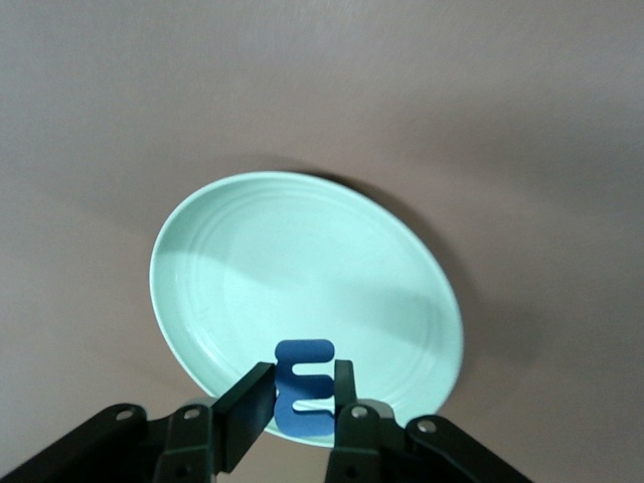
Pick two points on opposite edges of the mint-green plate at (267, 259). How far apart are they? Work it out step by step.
Real size ≈ 18.9 cm
Edge pixels: (150, 268), (459, 316)
Apparent size = √((459 - 150)² + (316 - 268)²) = 313 px
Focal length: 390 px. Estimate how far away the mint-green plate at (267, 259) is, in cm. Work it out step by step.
Distance = focal length · real size / apparent size = 390 · 18.9 / 313 = 23.5 cm
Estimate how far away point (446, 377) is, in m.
0.225
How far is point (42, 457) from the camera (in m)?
0.096
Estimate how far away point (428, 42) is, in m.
0.178
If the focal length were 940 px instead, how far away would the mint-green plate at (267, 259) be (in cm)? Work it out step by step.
Distance = focal length · real size / apparent size = 940 · 18.9 / 313 = 56.8 cm
